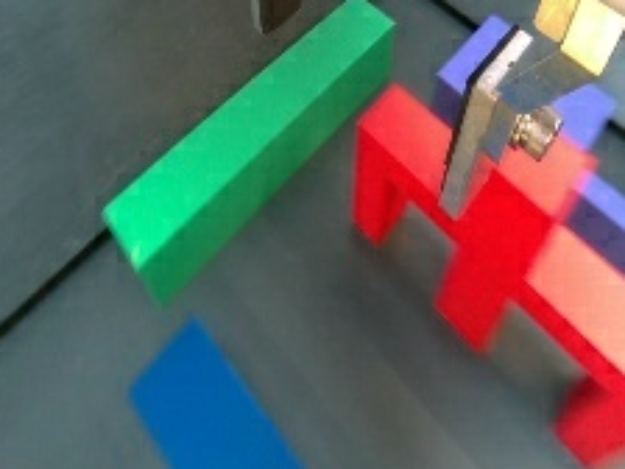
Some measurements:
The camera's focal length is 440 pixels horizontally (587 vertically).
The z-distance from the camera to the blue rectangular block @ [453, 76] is 284 mm.
